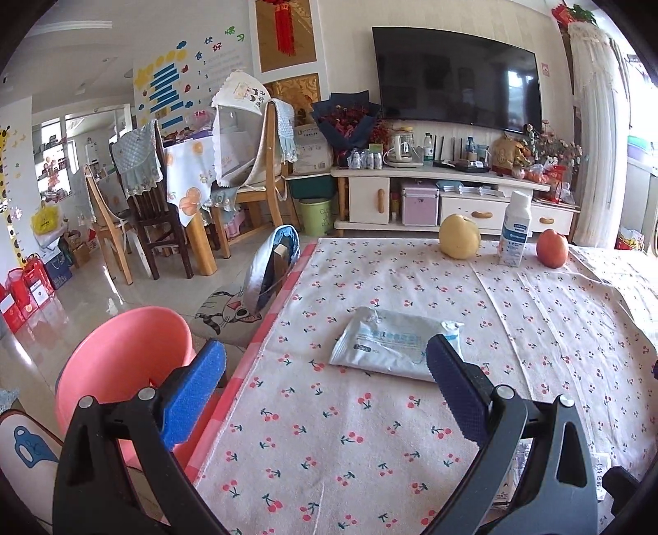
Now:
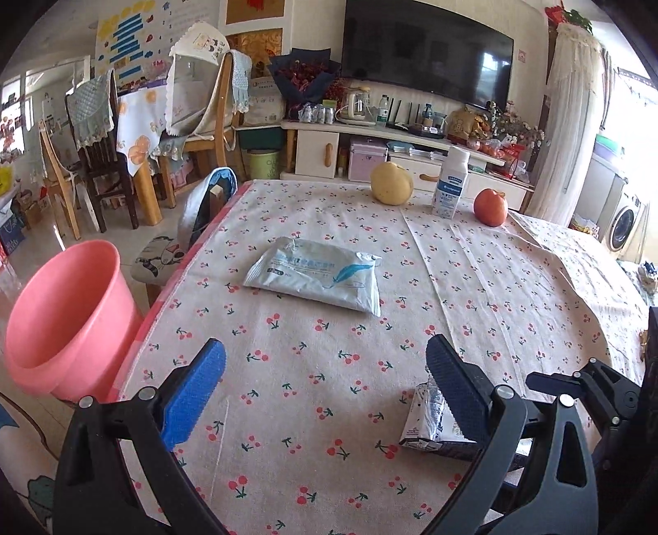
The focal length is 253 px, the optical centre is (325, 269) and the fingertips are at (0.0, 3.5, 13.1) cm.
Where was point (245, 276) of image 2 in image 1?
[330, 353]
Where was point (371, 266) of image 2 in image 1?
[456, 335]
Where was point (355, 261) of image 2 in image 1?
[440, 331]
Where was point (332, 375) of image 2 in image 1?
[427, 451]
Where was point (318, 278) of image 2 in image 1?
[406, 353]
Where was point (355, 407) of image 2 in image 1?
[448, 479]
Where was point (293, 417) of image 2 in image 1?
[389, 494]
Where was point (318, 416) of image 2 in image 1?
[413, 491]
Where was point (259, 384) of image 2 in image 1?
[355, 465]
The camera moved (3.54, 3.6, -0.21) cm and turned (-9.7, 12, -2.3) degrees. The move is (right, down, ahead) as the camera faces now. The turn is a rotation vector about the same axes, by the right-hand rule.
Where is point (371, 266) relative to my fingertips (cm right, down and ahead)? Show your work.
In image 1: (456, 335)
Lens distortion: too large to triangulate
Depth by eye: about 27.5 cm
Right of the camera = (x - centre x) * depth / focal length = (371 - 325) * 27.5 / 253 = 5.0 cm
Down from the camera = (y - centre y) * depth / focal length = (266 - 269) * 27.5 / 253 = -0.3 cm
From the fingertips = (right, down, depth) - fingertips = (5.0, -0.3, 27.5) - (0.0, 3.5, 13.1) = (5.0, -3.8, 14.4) cm
If I closed now, would that point be between the fingertips? no
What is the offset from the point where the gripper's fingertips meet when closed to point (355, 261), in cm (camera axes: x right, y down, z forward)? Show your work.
In image 1: (440, 331)
Lens distortion: too large to triangulate
Depth by eye: about 27.6 cm
Right of the camera = (x - centre x) * depth / focal length = (355 - 325) * 27.6 / 253 = 3.3 cm
Down from the camera = (y - centre y) * depth / focal length = (261 - 269) * 27.6 / 253 = -0.9 cm
From the fingertips = (right, down, depth) - fingertips = (3.3, -0.9, 27.6) - (0.0, 3.5, 13.1) = (3.3, -4.4, 14.5) cm
If I closed now, would that point be between the fingertips? no
